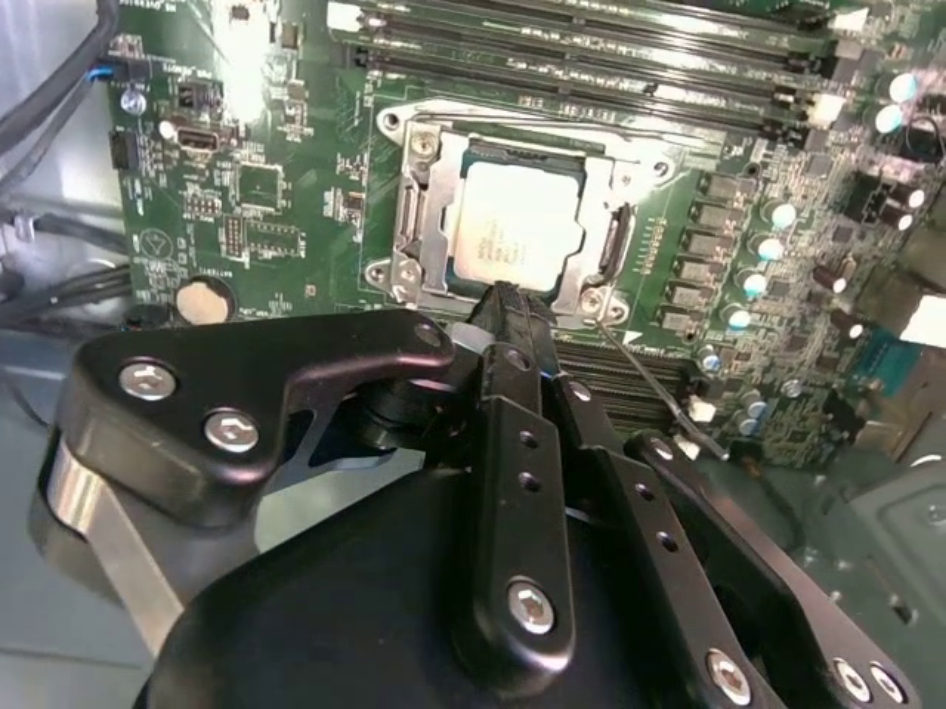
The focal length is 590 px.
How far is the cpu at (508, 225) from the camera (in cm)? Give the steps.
Actual span ≈ 4.5 cm
Opposite edges: (457, 217), (583, 237)
Span in pixels = √((583 - 457)² + (237 - 217)²) = 128 px
Depth = focal length × actual span / span in pixels = 590 × 4.5 / 128 = 20.7 cm
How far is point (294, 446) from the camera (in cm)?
9.2
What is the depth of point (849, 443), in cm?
24.7
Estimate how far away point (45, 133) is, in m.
0.162
